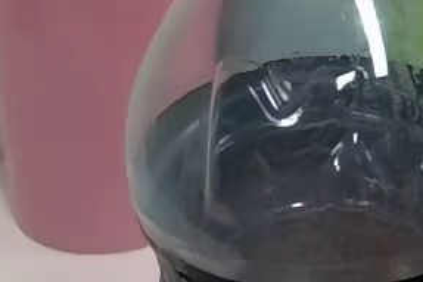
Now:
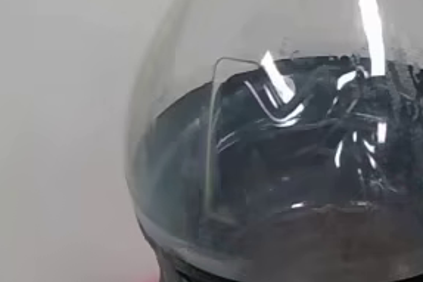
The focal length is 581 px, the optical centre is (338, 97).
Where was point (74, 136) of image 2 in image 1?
out of view
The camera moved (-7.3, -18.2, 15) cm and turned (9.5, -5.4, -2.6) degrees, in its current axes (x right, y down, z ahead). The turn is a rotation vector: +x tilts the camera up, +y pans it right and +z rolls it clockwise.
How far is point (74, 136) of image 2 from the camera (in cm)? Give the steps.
In image 1: out of view, so can't triangulate
Depth by eye ≈ 31.6 cm
